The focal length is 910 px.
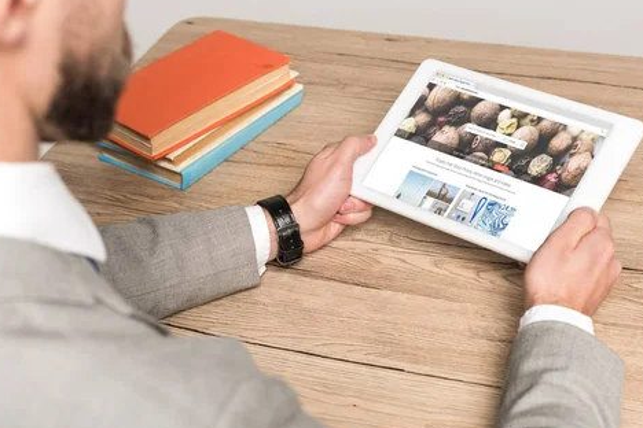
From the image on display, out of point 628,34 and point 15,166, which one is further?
point 628,34

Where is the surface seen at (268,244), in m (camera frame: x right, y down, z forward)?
(-0.07, 0.04, 1.26)

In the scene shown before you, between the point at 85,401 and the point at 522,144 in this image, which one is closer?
the point at 85,401

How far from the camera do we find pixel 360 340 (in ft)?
3.73

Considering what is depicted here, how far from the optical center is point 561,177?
1232 mm

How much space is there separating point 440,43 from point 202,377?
3.53 feet

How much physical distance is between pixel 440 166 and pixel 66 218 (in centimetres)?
59

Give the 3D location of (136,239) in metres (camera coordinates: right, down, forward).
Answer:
(-0.25, 0.03, 1.24)

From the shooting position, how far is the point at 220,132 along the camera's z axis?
1.45 m

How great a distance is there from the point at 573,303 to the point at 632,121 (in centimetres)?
32

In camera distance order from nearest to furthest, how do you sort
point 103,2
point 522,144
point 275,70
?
point 103,2 < point 522,144 < point 275,70

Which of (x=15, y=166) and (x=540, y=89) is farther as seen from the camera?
(x=540, y=89)

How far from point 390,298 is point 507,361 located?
177mm

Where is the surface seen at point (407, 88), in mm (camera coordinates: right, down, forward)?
(130, -190, 1378)

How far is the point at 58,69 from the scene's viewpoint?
82 cm

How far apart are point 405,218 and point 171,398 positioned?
66cm

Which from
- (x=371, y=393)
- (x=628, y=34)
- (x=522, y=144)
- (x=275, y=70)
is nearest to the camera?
(x=371, y=393)

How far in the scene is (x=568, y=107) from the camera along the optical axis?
1299 millimetres

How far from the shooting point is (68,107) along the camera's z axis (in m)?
0.86

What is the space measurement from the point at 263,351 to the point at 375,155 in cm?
35

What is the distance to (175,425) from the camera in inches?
28.1

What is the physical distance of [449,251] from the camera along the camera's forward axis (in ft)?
4.14

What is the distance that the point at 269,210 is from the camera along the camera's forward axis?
4.25 feet
